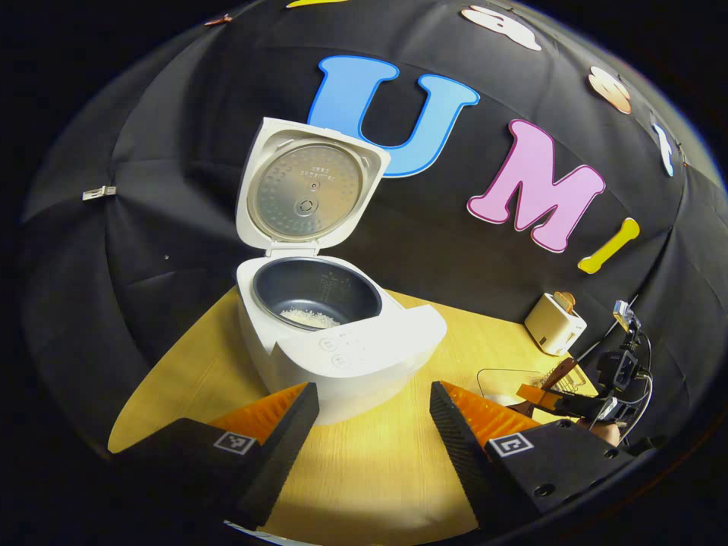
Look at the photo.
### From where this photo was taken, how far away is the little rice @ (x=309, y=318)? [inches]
18.2in.

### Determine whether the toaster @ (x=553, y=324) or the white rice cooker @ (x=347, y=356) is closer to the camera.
The white rice cooker.

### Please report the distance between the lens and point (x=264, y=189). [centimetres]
33.3cm.

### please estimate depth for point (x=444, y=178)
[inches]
18.6in.

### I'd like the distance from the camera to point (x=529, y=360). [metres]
0.579m.

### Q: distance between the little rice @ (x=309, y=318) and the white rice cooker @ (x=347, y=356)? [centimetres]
26.1cm.

